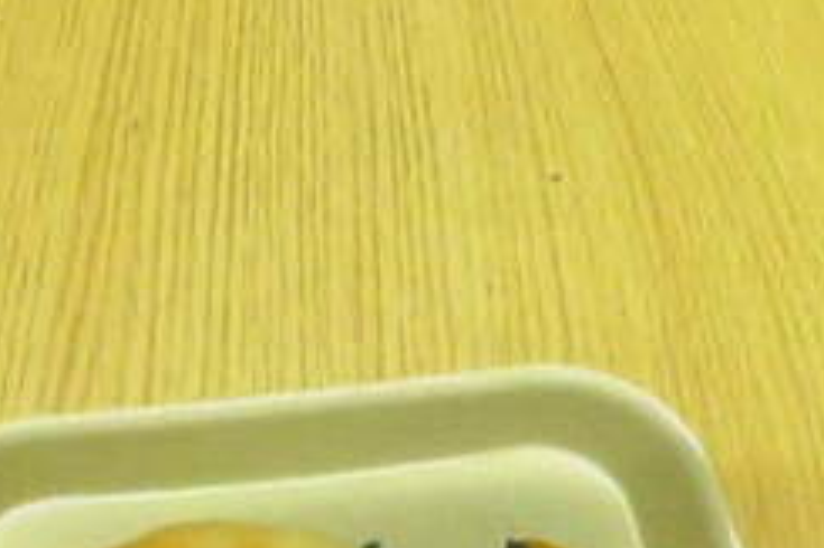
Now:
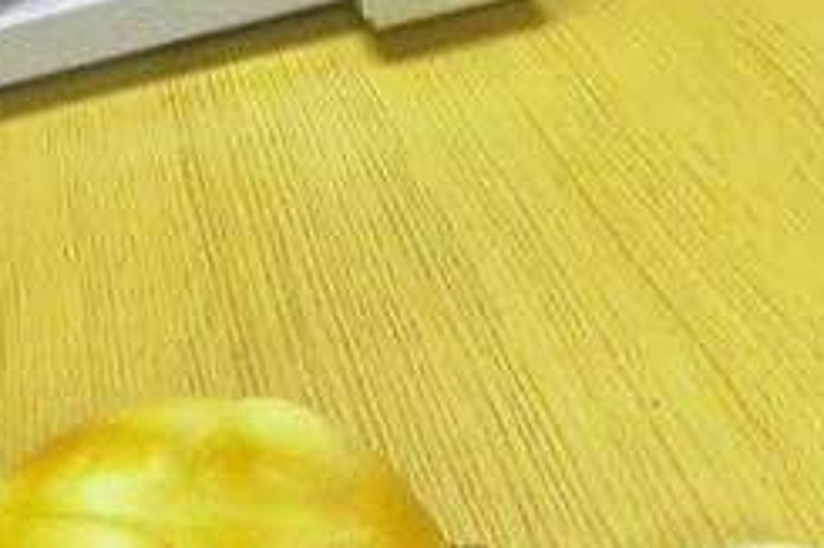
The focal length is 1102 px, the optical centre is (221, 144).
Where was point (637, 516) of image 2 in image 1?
[487, 295]
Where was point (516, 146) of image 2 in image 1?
out of view
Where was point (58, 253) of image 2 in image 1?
out of view
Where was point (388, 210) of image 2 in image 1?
out of view
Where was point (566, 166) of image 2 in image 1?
out of view
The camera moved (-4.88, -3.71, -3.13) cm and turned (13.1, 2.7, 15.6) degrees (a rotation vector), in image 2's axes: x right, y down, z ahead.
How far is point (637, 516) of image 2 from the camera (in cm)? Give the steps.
In image 1: (487, 295)
Lens distortion: too large to triangulate
Depth by eye: about 25.7 cm
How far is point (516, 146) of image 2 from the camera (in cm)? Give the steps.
In image 1: out of view, so can't triangulate
Depth by eye: about 37.6 cm
